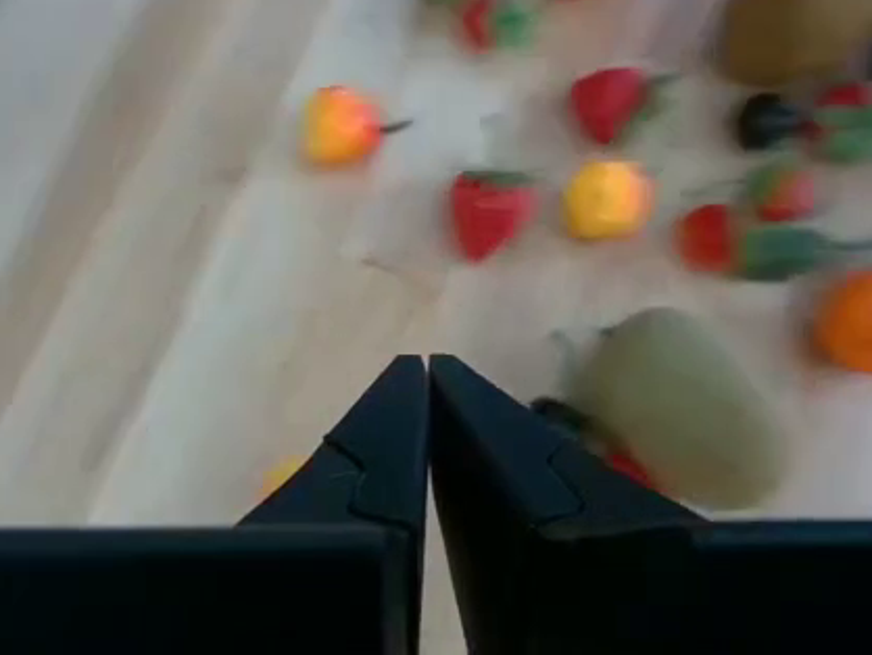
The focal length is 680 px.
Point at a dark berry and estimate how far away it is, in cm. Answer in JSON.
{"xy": [770, 119], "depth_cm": 28.1}
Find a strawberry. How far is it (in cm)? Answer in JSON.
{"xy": [493, 205], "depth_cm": 25.3}
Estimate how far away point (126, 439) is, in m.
0.24
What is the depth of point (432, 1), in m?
0.31
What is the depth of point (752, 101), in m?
0.29
